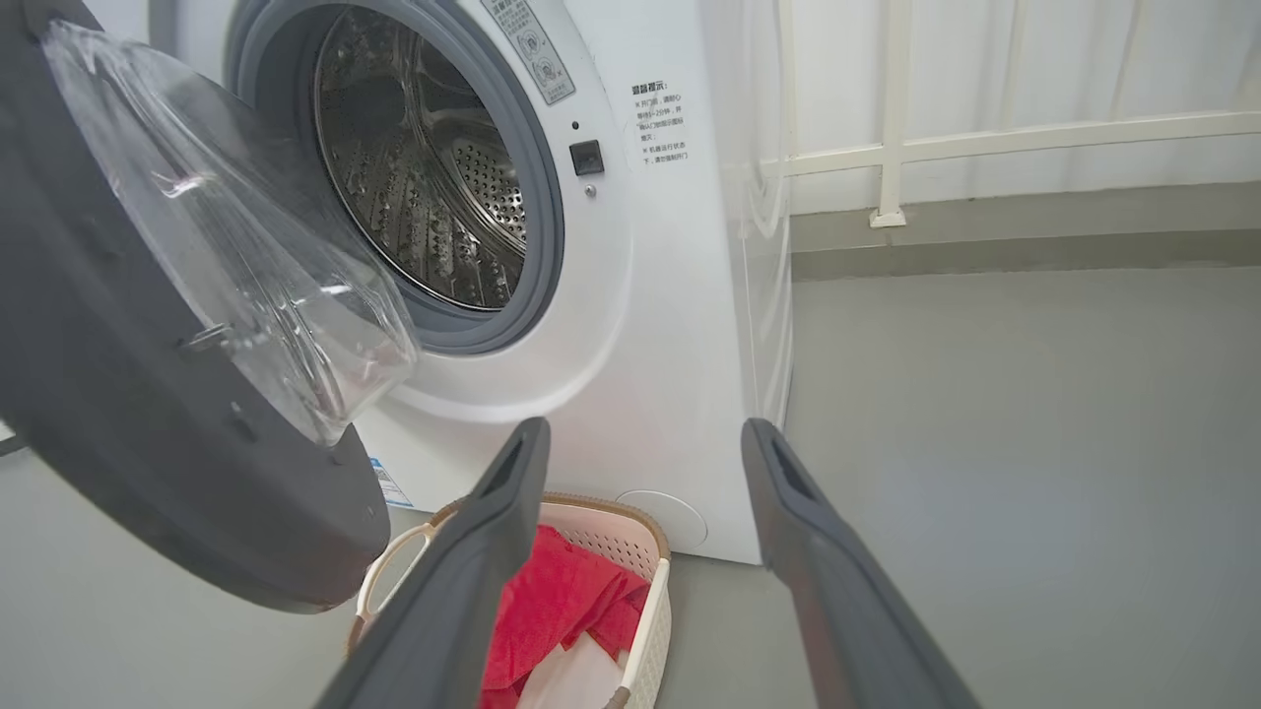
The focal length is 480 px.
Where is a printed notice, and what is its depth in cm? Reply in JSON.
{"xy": [658, 101], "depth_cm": 27.9}
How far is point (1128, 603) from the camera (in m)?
0.41
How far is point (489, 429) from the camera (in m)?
0.51
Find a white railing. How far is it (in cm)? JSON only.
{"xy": [899, 151], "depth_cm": 91.6}
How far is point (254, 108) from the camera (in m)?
0.38
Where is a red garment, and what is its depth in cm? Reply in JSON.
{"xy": [571, 597], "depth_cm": 41.5}
